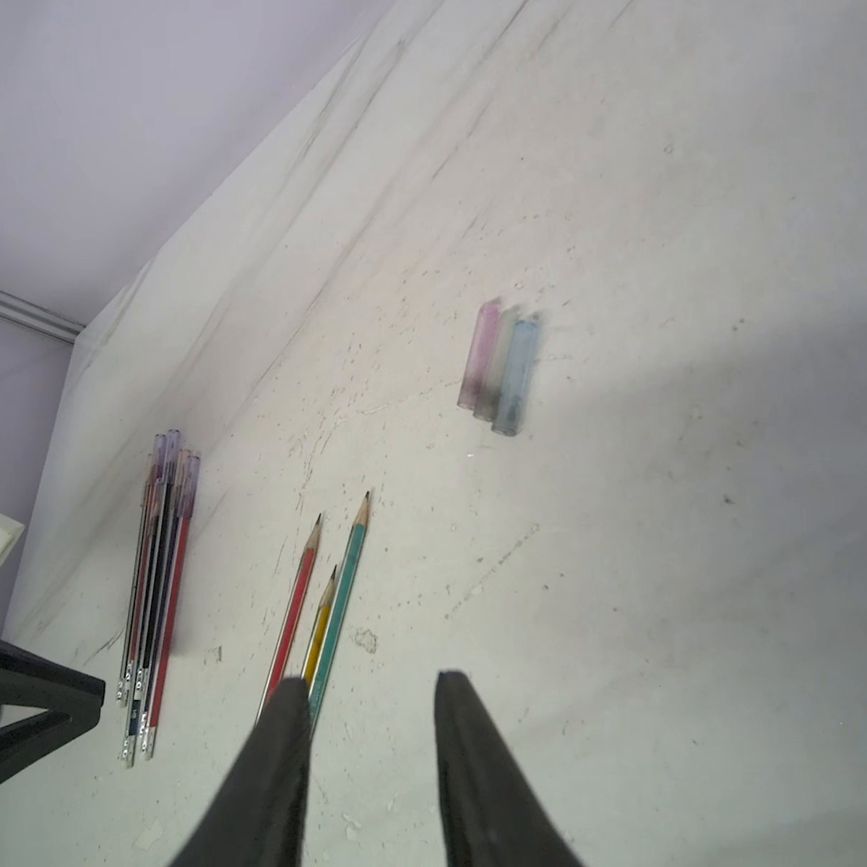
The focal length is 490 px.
How far in front of the end effector tip, along its axis, is the green pencil at pixel [362, 519]? Round it. Answer: around 0.14 meters
How far in front of the end effector tip, along its axis, is the yellow pencil at pixel [328, 597]? Round it. Answer: around 0.13 meters
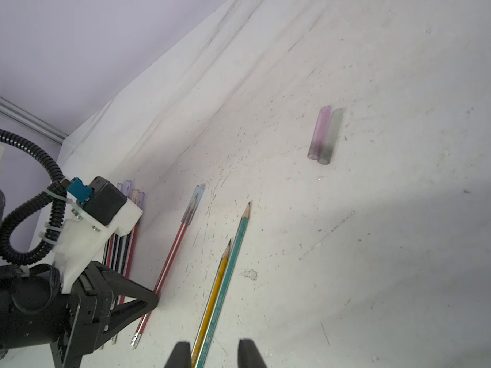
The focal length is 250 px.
How far in front of the end effector tip, along its axis, is the yellow pencil at pixel [226, 253]? Round it. Answer: around 0.14 meters
How far in front of the end effector tip, along its axis, is the green pencil at pixel [246, 215]? Round it. Answer: around 0.16 meters
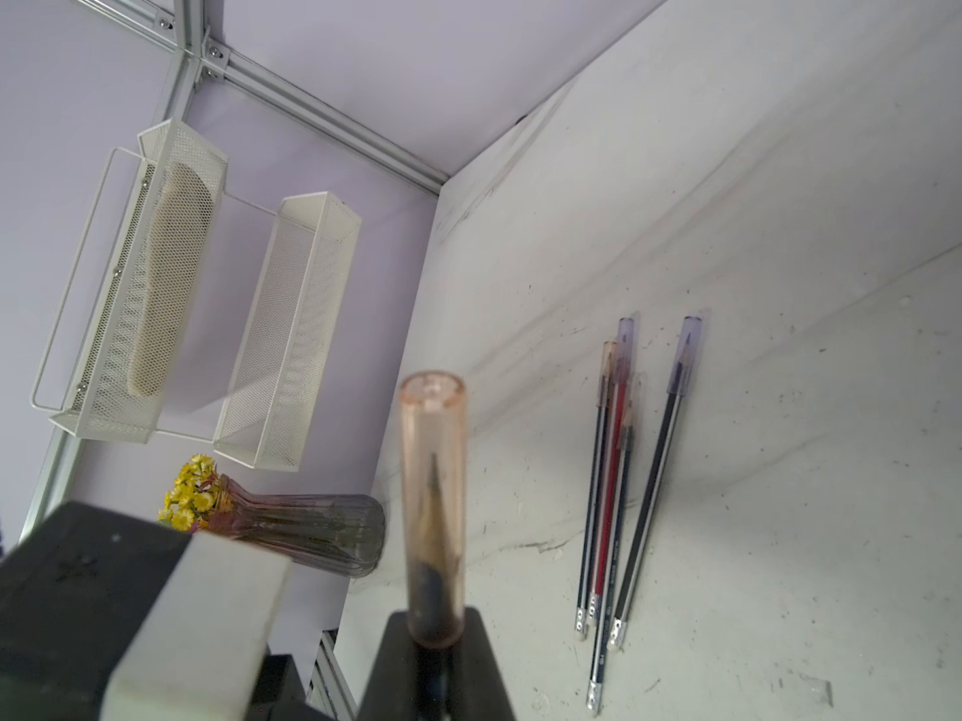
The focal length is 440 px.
How far in front of the end effector tip, along its axis, is the dark pencil at pixel [688, 341]? Round it. Answer: around 0.19 meters
